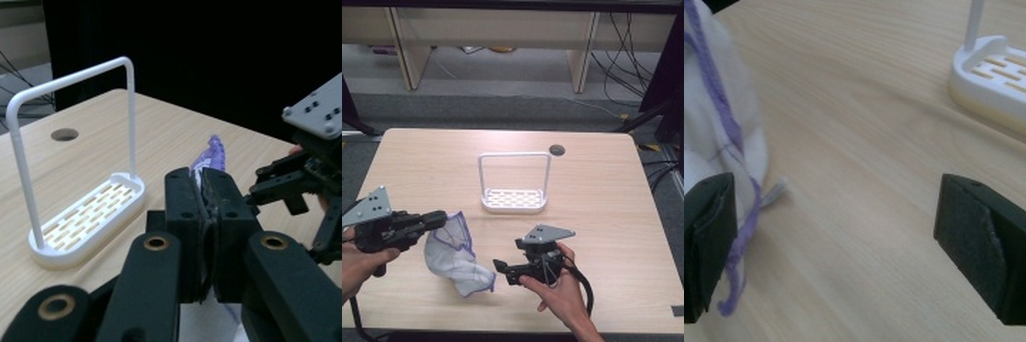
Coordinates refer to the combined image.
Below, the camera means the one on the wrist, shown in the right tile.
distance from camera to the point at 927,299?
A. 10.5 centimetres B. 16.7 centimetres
B. 16.7 centimetres
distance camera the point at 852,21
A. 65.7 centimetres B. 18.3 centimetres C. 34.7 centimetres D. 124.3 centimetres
C. 34.7 centimetres
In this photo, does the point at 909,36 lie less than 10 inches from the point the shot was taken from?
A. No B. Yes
A. No
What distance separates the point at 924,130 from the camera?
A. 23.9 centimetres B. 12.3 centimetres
A. 23.9 centimetres
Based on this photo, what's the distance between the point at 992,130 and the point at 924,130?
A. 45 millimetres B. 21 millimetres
A. 45 millimetres
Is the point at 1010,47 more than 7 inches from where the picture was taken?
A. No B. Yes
B. Yes
